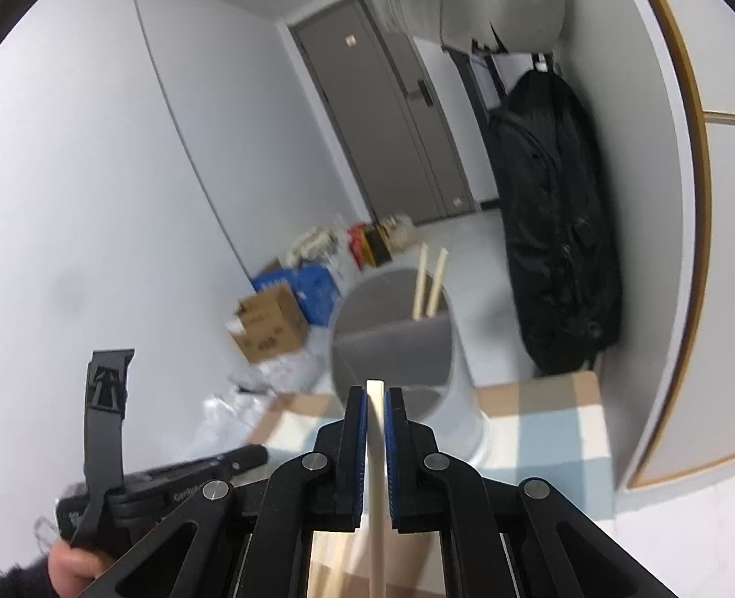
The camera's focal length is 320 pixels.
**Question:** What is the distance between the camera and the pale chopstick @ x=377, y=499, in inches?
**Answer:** ~4.1in

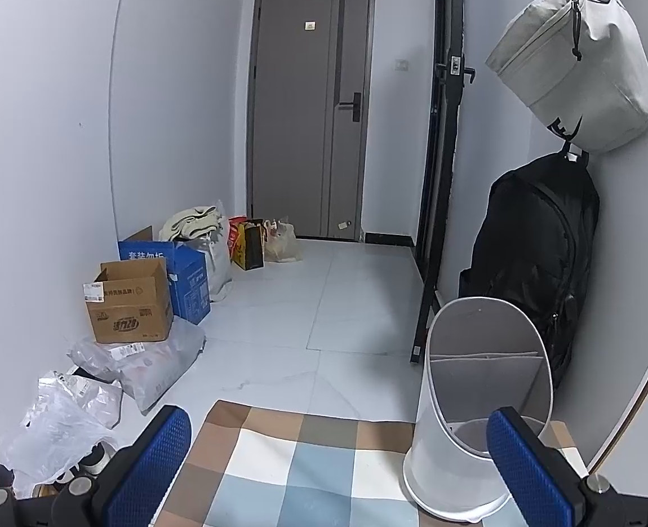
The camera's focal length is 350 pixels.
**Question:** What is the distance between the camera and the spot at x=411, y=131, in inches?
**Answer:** ~88.8in

